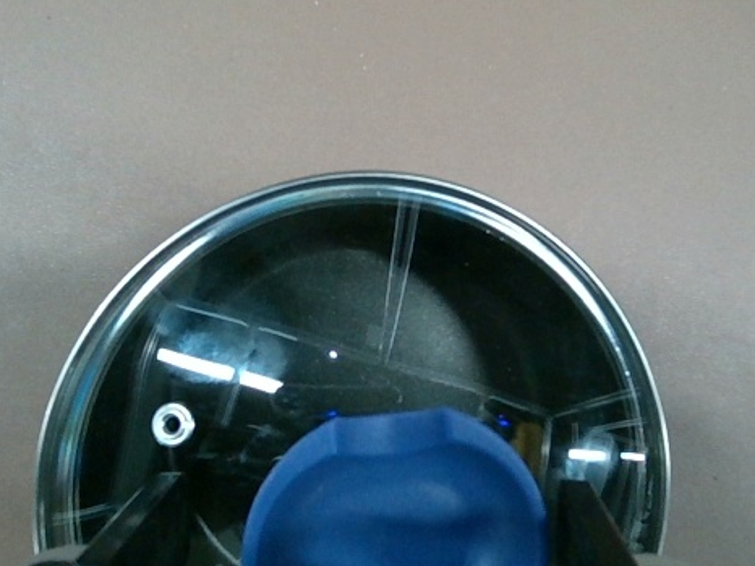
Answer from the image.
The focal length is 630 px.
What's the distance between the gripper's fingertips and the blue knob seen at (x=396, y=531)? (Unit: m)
0.039
